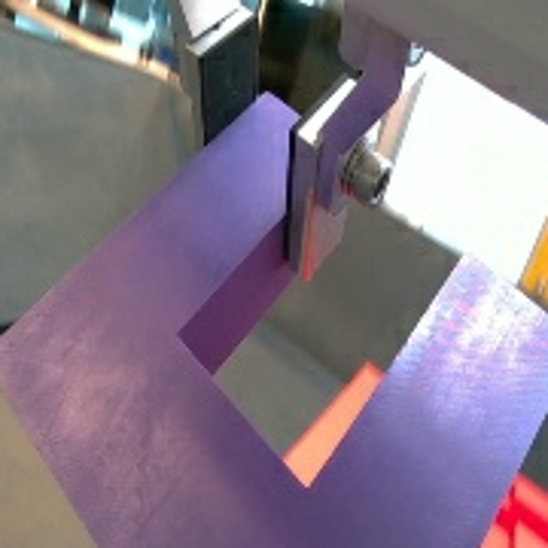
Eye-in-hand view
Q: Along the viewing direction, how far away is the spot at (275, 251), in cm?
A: About 19.5 centimeters from the camera.
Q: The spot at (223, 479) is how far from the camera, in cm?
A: I'd estimate 13.9 centimeters.
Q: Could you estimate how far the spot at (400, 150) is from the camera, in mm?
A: Its depth is about 586 millimeters.
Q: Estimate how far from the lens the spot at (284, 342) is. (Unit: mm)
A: That's 544 millimeters.
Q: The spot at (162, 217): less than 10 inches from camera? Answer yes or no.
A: yes
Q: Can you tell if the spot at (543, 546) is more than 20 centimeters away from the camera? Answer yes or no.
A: yes
